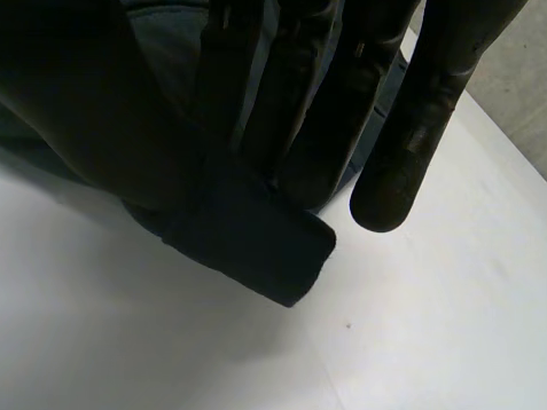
1. Pick the farther one: the spot at pixel (x=51, y=218) or the spot at pixel (x=340, y=376).
the spot at pixel (x=340, y=376)
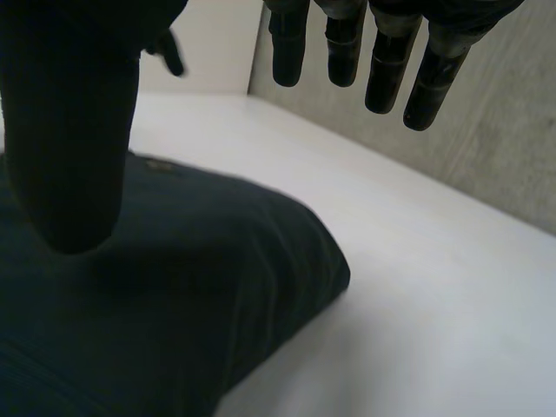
2. Pick the farther one: the spot at pixel (x=487, y=45) or the spot at pixel (x=215, y=65).
the spot at pixel (x=215, y=65)
